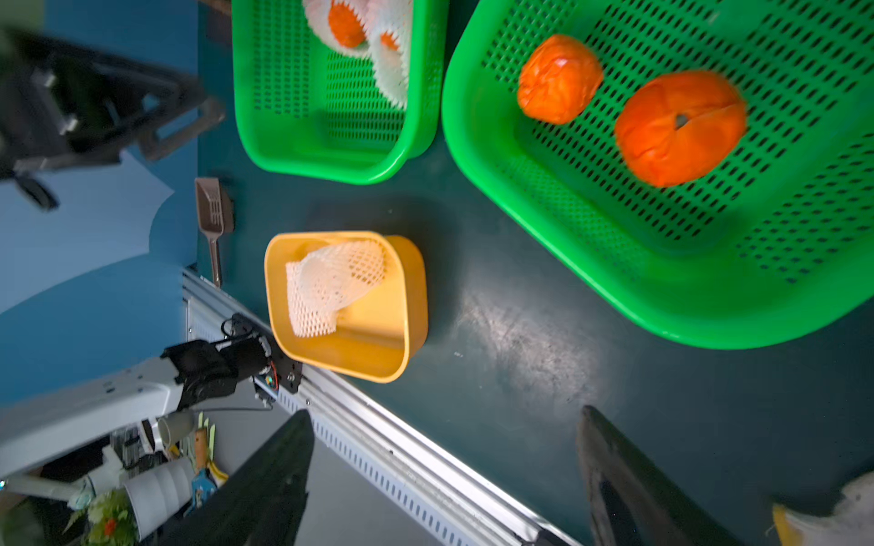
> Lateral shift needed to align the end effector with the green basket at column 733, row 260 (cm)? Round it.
21 right
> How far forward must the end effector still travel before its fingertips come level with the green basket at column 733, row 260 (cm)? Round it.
13
